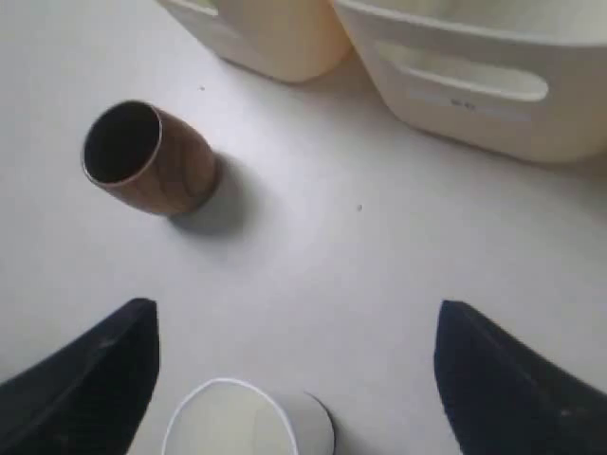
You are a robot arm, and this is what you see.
Give me the width of the brown wooden cup, please. (Unit: millimetres) Number only.
Answer: 66
